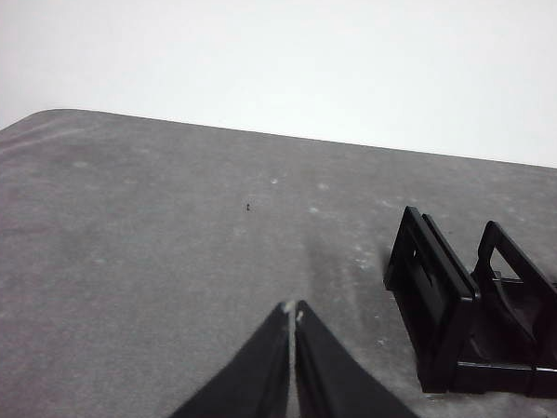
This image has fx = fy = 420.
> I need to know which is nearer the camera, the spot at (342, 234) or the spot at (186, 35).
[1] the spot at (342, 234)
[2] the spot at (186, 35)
1
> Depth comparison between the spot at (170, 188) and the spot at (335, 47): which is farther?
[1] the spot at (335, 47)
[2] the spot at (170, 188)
1
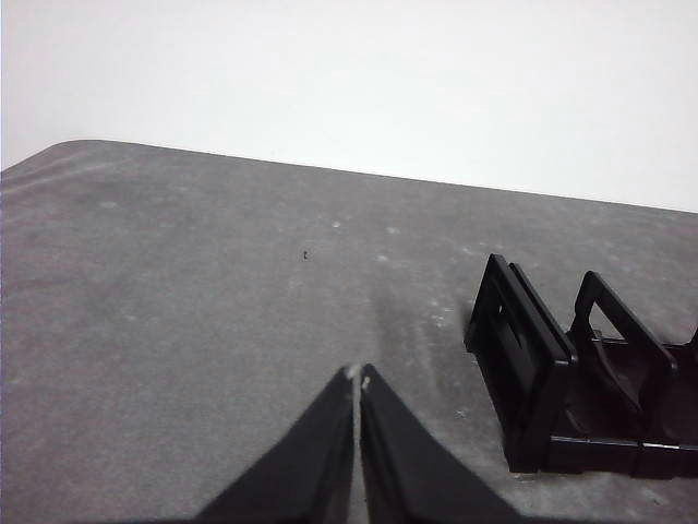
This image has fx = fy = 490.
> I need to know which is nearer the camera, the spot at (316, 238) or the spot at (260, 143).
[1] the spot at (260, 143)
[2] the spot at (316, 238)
2
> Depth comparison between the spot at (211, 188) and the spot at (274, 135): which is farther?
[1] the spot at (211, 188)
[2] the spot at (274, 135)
2
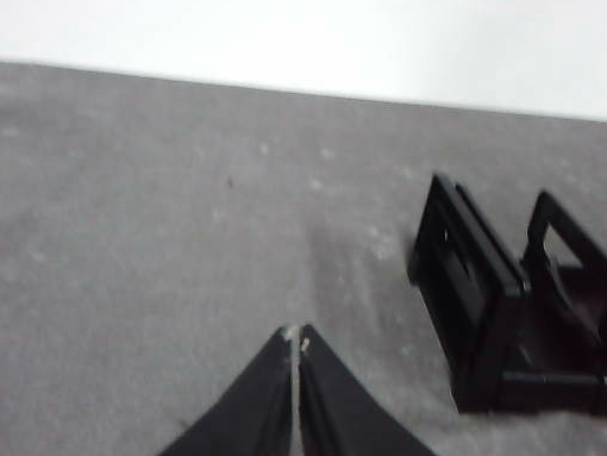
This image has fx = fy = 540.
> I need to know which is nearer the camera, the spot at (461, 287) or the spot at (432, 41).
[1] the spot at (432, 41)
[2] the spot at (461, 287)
2
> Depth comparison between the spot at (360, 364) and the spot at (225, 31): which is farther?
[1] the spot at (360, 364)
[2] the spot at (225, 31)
2
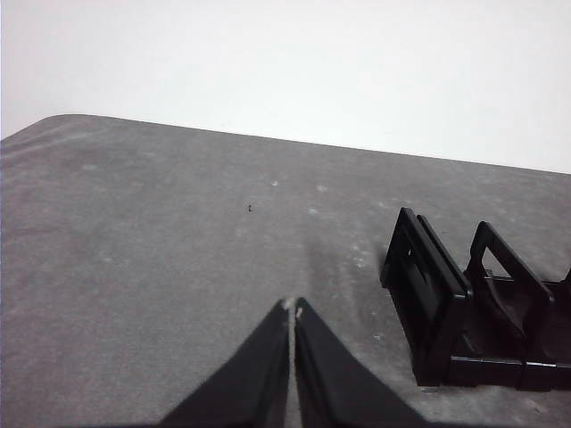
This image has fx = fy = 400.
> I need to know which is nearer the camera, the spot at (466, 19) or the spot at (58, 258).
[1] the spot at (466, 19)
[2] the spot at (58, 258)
2
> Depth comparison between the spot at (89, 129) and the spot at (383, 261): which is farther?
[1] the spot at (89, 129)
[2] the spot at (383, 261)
1
